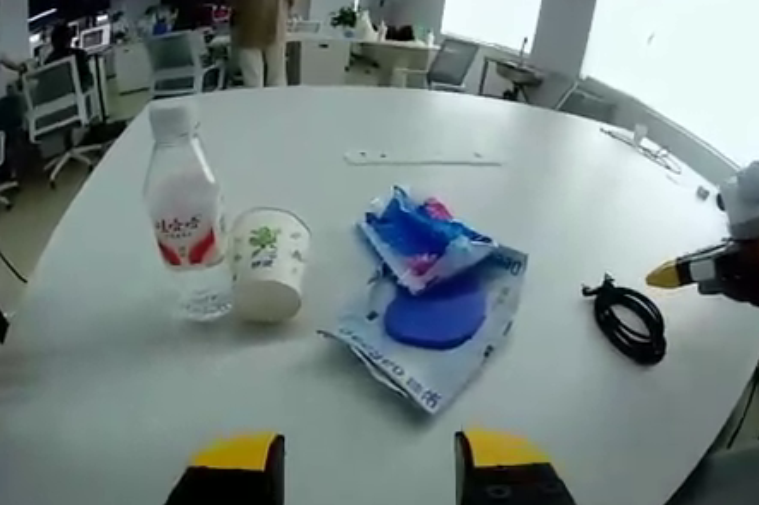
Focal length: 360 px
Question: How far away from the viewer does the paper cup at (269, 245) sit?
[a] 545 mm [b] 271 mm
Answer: b

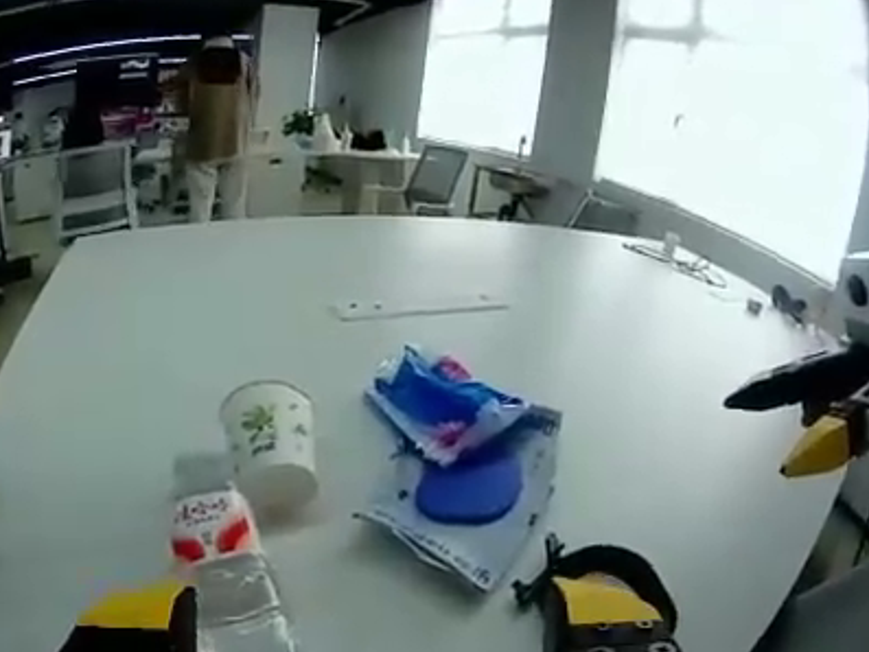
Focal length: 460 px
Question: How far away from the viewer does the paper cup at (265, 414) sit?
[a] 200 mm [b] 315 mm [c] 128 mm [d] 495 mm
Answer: b

